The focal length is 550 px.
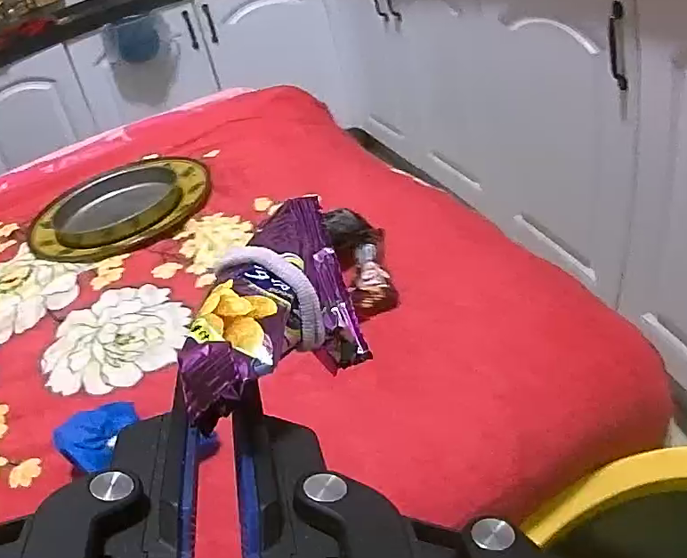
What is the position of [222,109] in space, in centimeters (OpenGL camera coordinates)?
(-15.0, 21.9, -66.7)

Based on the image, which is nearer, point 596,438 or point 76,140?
point 596,438

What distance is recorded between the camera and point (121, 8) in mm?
1360

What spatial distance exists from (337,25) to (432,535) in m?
1.72

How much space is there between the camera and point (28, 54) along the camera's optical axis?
4.305 feet

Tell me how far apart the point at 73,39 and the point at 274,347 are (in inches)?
63.83

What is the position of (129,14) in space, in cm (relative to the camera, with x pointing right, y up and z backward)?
(-59.8, 78.1, -137.8)

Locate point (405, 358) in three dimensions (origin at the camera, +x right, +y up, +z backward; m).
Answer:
(0.035, -0.044, -0.303)

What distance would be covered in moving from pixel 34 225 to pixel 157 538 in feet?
1.71

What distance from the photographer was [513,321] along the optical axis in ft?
1.01

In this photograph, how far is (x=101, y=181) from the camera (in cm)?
54.4

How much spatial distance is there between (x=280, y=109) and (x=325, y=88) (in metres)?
1.16

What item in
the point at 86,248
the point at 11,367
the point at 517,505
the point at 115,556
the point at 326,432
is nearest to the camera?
the point at 115,556

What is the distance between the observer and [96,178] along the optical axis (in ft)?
1.82

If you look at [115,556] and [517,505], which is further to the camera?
[517,505]

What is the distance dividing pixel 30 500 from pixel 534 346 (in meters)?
0.28

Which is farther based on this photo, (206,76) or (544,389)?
(206,76)

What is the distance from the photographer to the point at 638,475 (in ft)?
0.88

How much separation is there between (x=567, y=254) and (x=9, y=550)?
1.05m

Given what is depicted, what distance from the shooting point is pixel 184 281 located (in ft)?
1.30

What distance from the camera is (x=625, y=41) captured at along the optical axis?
2.091 ft

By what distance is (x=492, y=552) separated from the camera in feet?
0.23

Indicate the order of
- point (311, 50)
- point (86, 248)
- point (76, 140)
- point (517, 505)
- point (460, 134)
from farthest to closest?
point (311, 50) > point (76, 140) > point (460, 134) > point (86, 248) > point (517, 505)
